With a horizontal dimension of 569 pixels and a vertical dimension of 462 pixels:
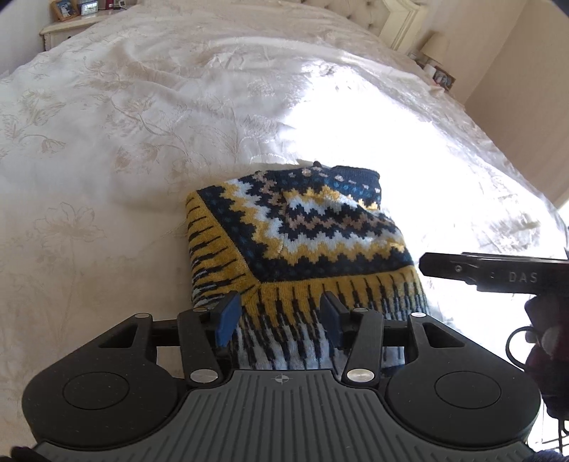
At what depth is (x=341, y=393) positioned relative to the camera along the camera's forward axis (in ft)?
0.178

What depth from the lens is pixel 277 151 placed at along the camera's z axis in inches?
12.24

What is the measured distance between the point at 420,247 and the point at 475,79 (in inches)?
95.00

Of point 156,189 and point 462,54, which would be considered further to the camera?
point 462,54

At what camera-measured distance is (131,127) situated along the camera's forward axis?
0.867 ft

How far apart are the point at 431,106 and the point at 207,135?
88.7cm

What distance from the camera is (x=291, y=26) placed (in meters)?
0.843

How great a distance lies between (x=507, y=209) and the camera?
0.426 metres

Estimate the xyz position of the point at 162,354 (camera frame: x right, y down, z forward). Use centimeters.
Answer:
(-7.8, 7.7, 14.8)

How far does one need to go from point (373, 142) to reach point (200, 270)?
0.370 metres

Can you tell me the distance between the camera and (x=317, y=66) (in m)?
0.578

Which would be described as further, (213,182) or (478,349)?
(213,182)

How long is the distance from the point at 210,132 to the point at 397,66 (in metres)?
1.225

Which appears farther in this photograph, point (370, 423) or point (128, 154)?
point (128, 154)

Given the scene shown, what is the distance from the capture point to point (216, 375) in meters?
0.062

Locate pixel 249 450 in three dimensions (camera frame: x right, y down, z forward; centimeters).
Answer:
(-0.6, 4.1, 3.8)

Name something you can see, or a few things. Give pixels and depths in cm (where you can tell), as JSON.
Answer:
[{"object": "white bedspread", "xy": [124, 142], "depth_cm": 24.8}, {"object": "folded knitted sweater", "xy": [302, 245]}]

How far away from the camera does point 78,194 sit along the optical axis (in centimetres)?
19.7
